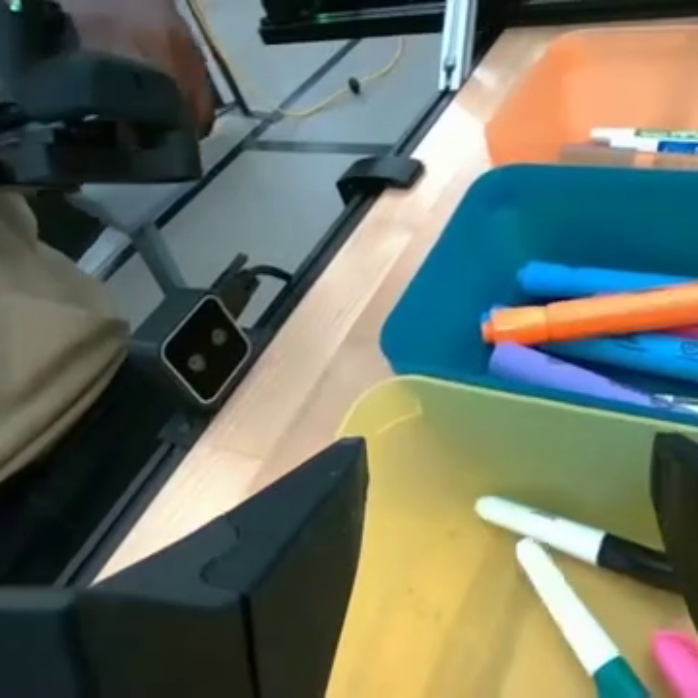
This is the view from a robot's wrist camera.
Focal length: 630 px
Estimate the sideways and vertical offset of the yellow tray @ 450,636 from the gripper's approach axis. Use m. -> The sideways and vertical offset from the gripper's axis to the yellow tray @ 450,636 is 0.008 m to the left and 0.116 m down.
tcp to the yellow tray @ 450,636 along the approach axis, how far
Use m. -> Moving straight along its axis, the tool tip reaches the level of the yellow tray @ 450,636 after 0.075 m.
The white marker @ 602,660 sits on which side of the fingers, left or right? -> To reach the white marker @ 602,660, the hand has to go right.
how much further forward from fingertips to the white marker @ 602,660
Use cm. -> Looking down the gripper's axis, the fingertips are behind the white marker @ 602,660 by 5.4 cm.
